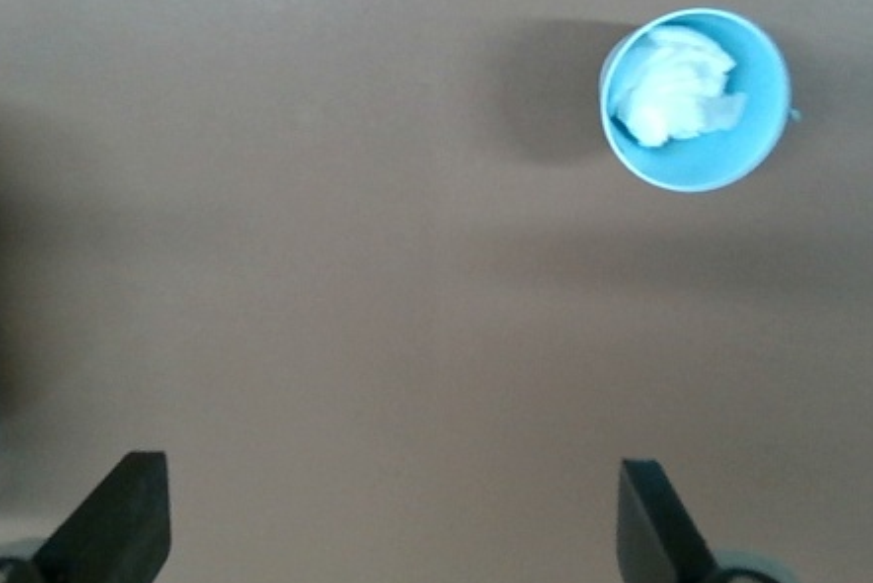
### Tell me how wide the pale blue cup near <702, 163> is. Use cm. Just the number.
8.3

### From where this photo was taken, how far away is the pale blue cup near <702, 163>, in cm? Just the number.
35.5

